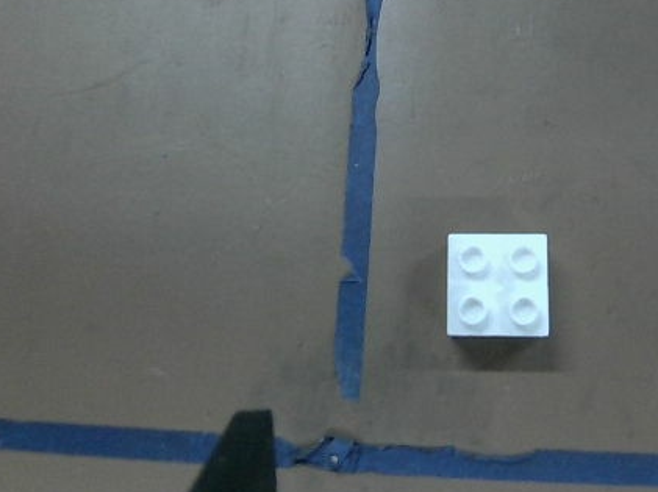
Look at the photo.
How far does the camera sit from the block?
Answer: 23 centimeters
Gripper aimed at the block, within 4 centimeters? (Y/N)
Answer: Y
